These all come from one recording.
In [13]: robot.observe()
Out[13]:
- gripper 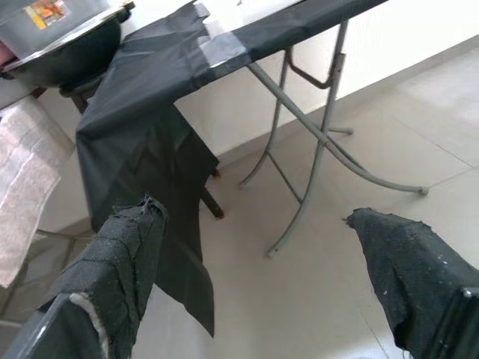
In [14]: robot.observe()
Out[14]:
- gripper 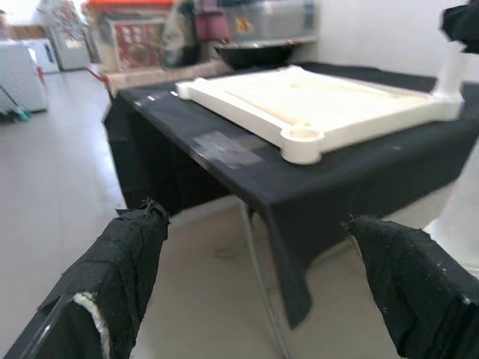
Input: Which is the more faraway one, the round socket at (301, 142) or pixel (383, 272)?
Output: I think the round socket at (301, 142).
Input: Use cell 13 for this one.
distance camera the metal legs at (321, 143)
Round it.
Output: 84cm.
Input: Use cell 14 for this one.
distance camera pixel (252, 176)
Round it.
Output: Maybe 41cm.
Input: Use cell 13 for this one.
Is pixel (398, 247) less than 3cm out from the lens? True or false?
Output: false
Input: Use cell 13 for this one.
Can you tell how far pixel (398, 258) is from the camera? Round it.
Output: 8cm from the camera.
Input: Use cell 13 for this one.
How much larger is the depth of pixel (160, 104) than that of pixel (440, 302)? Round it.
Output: Roughly 39cm.
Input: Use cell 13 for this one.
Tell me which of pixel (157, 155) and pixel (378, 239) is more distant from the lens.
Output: Pixel (157, 155) is the more distant one.
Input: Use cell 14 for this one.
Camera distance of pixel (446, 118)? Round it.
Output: Looks like 57cm.
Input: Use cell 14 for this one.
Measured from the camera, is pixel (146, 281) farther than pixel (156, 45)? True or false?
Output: false
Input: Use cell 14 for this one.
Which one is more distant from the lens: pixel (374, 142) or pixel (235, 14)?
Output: Pixel (235, 14), I'd say.
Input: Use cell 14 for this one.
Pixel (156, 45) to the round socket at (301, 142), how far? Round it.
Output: About 118cm.
